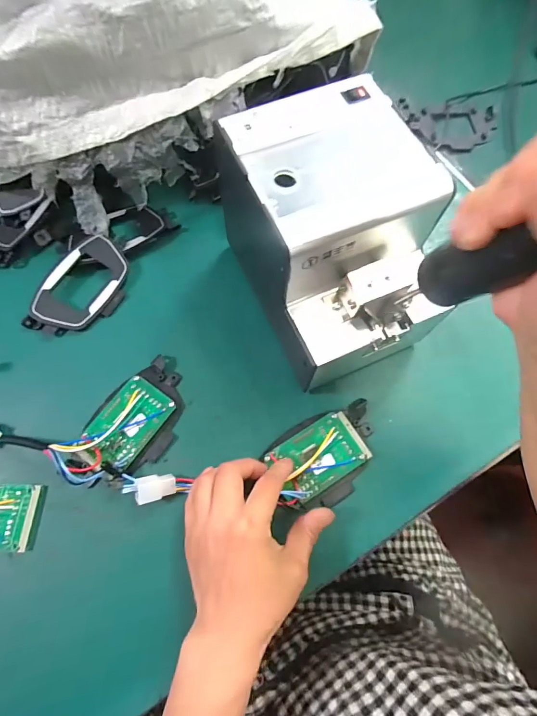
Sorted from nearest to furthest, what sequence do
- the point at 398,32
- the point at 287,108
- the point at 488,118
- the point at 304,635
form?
the point at 287,108 < the point at 304,635 < the point at 488,118 < the point at 398,32

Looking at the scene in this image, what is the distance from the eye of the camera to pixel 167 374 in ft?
1.130

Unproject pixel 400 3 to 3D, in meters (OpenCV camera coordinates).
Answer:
(0.239, -0.643, 0.679)

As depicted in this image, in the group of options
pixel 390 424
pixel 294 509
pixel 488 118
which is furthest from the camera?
pixel 488 118

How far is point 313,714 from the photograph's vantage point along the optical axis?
27.2cm

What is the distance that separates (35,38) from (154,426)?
0.312 metres

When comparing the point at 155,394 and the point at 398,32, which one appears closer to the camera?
the point at 155,394

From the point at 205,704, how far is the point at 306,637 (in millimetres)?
186

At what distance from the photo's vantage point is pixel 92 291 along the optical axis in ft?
1.218

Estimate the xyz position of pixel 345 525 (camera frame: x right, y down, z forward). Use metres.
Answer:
(0.062, 0.136, 0.304)

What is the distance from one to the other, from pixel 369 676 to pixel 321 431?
181 mm

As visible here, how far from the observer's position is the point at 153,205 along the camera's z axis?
1.318 ft

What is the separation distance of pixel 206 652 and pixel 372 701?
125 mm

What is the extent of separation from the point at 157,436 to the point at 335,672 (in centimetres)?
23.6

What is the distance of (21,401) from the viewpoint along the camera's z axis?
34.1 cm

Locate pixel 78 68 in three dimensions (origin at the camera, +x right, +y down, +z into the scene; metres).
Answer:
(-0.155, -0.236, 0.305)

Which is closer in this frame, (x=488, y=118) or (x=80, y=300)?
(x=80, y=300)

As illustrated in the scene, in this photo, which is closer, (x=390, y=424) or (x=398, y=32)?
(x=390, y=424)

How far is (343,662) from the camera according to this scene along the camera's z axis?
0.301m

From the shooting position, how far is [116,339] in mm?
368

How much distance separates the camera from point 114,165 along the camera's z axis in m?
0.340

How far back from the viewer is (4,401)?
0.335 m
